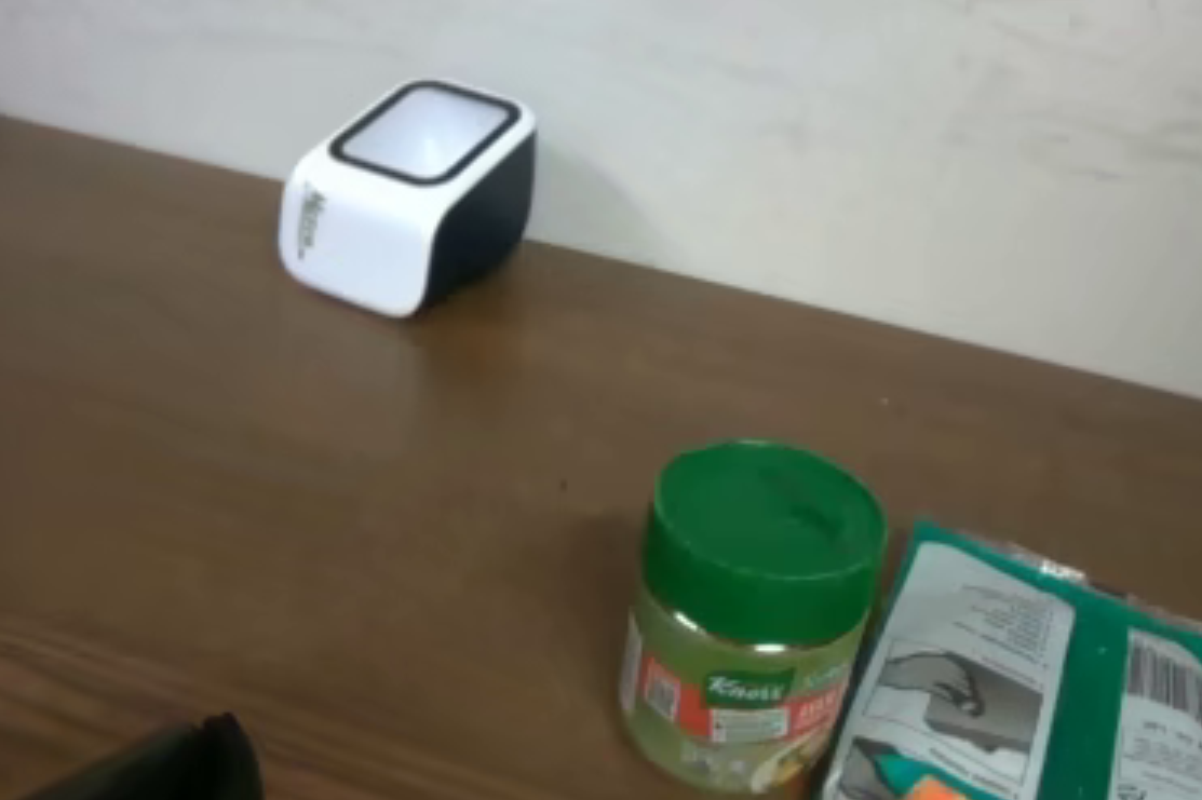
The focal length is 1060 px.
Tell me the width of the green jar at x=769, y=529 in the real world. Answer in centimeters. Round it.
Around 6 centimeters
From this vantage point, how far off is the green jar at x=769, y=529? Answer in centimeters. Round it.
Around 28 centimeters
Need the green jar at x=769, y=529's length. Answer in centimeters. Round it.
Around 10 centimeters
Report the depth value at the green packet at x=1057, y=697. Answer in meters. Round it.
Around 0.34 meters
